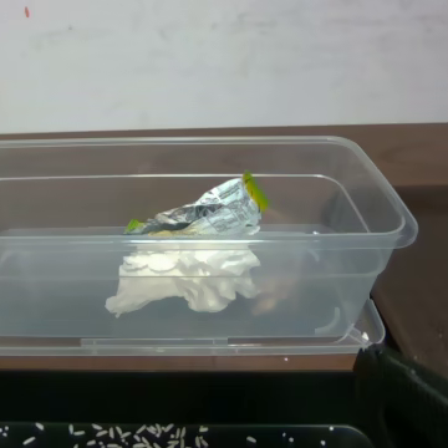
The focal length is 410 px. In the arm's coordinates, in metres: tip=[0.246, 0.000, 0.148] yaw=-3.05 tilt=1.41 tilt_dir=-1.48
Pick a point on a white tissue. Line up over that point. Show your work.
White tissue: at (202, 275)
Spot straight below the gripper: below the image
Offset right in the image ≈ 0.018 m
Offset up in the image ≈ 0.125 m
Image right, in the arm's axes = (cos(yaw), sin(yaw)) = (cos(-3.05), sin(-3.05)) = (-0.996, -0.091)
Image up, in the arm's axes = (-sin(yaw), cos(yaw)) = (0.091, -0.996)
Move = offset right · image right + offset up · image up = 0.018 · (-0.996, -0.091) + 0.125 · (0.091, -0.996) = (-0.007, -0.126) m
New position = tip + move = (0.246, 0.000) + (-0.007, -0.126) = (0.239, -0.126) m
Length of the move = √((-0.007)² + (-0.126)²) = 0.126 m
Lined up before moving (within 0.02 m)? 0.126 ≥ 0.02, so no
